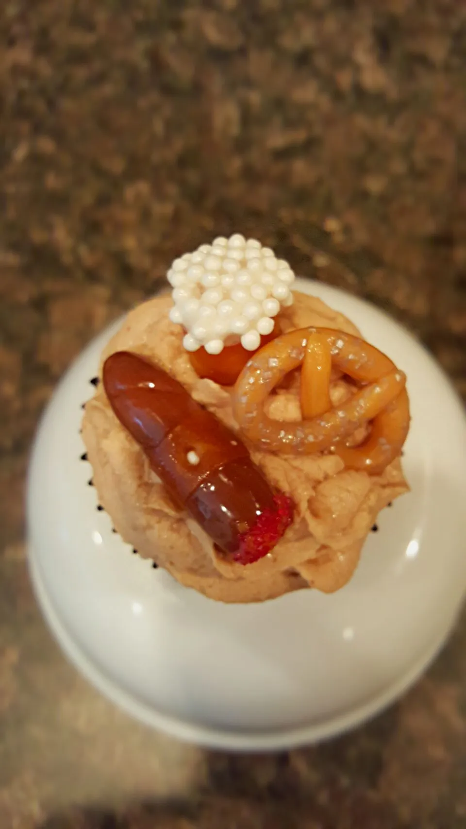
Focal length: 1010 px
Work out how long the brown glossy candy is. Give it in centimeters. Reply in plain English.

From one end to the other, the brown glossy candy is roughly 5.1 cm.

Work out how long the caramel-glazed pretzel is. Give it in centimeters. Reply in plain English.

From one end to the other, the caramel-glazed pretzel is roughly 3.7 cm.

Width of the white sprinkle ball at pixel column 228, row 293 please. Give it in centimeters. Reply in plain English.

The width of the white sprinkle ball at pixel column 228, row 293 is 2.5 cm.

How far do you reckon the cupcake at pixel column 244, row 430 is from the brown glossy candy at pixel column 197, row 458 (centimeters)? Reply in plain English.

Between the cupcake at pixel column 244, row 430 and the brown glossy candy at pixel column 197, row 458, the distance is 1.5 cm.

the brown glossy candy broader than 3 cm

no

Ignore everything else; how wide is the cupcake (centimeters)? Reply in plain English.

To fit around the cupcake, the fingers should spread 6.9 cm.

